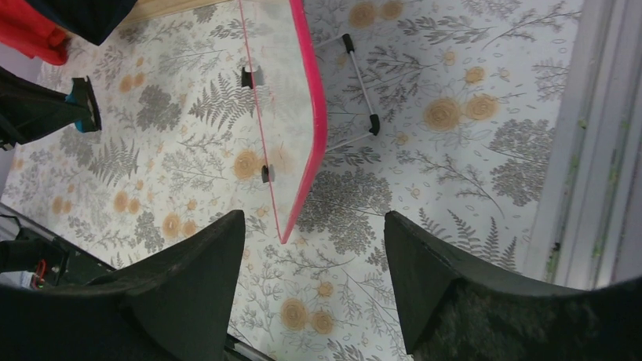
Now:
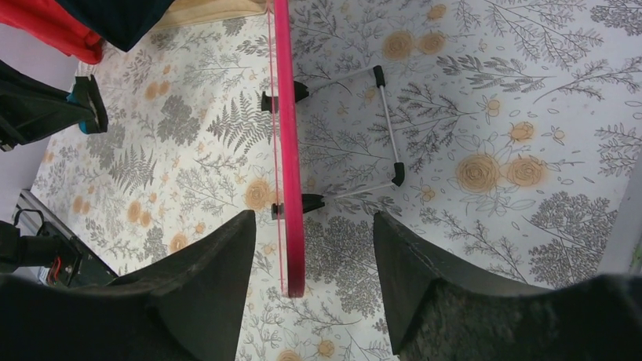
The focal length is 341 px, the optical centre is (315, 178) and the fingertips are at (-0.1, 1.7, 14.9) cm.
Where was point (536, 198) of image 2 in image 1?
[491, 128]
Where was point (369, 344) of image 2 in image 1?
[364, 277]
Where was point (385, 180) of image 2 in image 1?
[363, 133]
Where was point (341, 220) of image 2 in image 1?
[326, 174]
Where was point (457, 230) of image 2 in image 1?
[430, 165]
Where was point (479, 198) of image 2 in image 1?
[445, 136]
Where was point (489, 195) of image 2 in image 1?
[453, 132]
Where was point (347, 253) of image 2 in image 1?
[335, 202]
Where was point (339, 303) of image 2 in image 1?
[333, 247]
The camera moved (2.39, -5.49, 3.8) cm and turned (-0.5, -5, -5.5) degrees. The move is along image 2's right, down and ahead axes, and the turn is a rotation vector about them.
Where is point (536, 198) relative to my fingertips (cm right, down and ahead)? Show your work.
In image 1: (491, 128)
Lens distortion: small
With the camera's turn undone = (491, 128) rotated by (0.5, 5, 5.5) degrees = (535, 142)
Parallax in y = 142 - 198 = -56 px
Pixels from centre = 142 - 178 = -36 px
Depth = (focal length * move down - pixels from centre * move ahead) / parallax = (341 * (-5.49) - (-36) * 3.8) / (-56) = (-1872.09 - (-136.8)) / (-56) = -1735.29 / (-56) = 31.0 cm
Right of the camera ~ 20.3 cm
Down from the camera ~ 1.9 cm
Offset = (right, down, depth) - fingertips = (20.3, 1.9, 31.0) - (-0.1, 1.7, 14.9) = (20.4, 0.2, 16.1) cm
Between the fingers? no
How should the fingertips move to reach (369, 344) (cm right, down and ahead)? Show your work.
In image 1: (364, 277)
Lens distortion: small
With the camera's turn undone = (364, 277) rotated by (0.5, 5, 5.5) degrees = (385, 281)
Parallax in y = 281 - 344 = -63 px
Pixels from centre = 281 - 178 = 103 px
Depth = (focal length * move down - pixels from centre * move ahead) / parallax = (341 * (-5.49) - 103 * 3.8) / (-63) = (-1872.09 - 391.4) / (-63) = -2263.49 / (-63) = 35.9 cm
Right of the camera = (x - centre x) * depth / focal length = (369 - 315) * 35.9 / 341 = 5.7 cm
Down from the camera = (y - centre y) * depth / focal length = (344 - 178) * 35.9 / 341 = 17.5 cm
Offset = (right, down, depth) - fingertips = (5.7, 17.5, 35.9) - (-0.1, 1.7, 14.9) = (5.8, 15.8, 21.0) cm
Between the fingers? no
